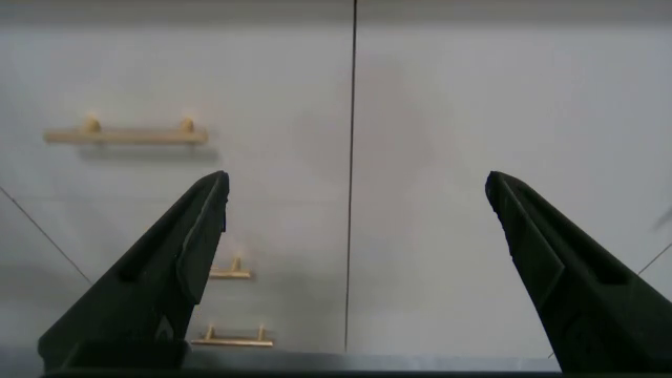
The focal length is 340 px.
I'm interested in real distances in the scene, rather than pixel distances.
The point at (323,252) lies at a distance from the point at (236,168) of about 0.162 m.
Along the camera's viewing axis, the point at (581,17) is 0.224 m out.
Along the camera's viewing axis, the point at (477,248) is 0.423 m out.
